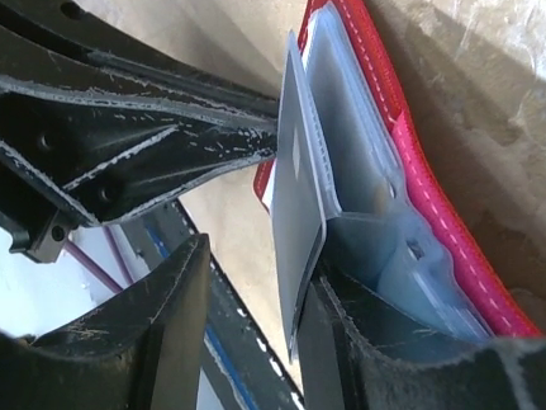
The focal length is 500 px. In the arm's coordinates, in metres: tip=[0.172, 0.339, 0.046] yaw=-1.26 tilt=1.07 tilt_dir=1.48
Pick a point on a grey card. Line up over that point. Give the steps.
Grey card: pixel (299, 164)
Going straight down, the gripper lands at: (334, 212)
Gap right in the image ~ 0.008 m, ignoring height (the point only appears left of the landing spot because of the viewpoint)
Gap up in the image ~ 0.027 m
Image right, in the arm's axes = (cos(yaw), sin(yaw)) = (cos(-1.26), sin(-1.26)) = (0.306, -0.952)
Image up, in the arm's axes = (-sin(yaw), cos(yaw)) = (0.952, 0.306)
Move = gap right * image right + gap up * image up = 0.008 * (0.306, -0.952) + 0.027 * (0.952, 0.306) = (0.028, 0.001) m
New position = tip + move = (0.172, 0.339) + (0.028, 0.001) = (0.200, 0.340) m
Distance to move = sqrt(0.028**2 + 0.001**2) = 0.028 m
Lined up to begin with (within 0.02 m)? 0.028 >= 0.02, so no
